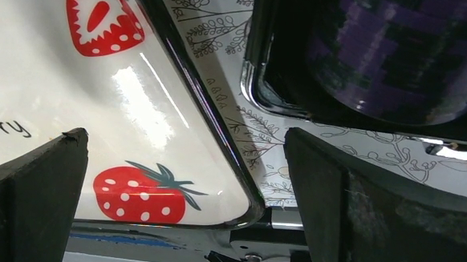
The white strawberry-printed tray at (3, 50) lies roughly 8.8 cm from the fingertips.
